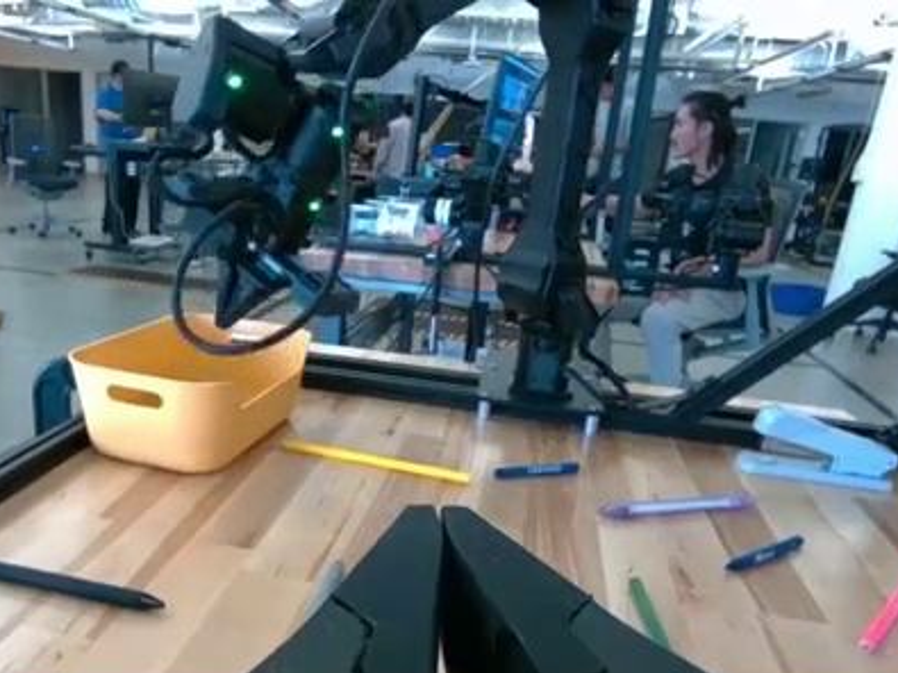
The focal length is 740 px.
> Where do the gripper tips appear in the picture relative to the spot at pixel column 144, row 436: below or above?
below
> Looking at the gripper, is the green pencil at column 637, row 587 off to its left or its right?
right
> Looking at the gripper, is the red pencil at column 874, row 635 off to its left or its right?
right
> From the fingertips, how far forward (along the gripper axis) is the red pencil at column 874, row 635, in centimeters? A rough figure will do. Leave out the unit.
26
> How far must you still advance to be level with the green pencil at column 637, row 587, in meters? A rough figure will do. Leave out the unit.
0.30
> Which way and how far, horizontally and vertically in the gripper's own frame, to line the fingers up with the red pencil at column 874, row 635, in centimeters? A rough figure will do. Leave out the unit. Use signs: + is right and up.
(28, -21)
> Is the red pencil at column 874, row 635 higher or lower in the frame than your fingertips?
lower
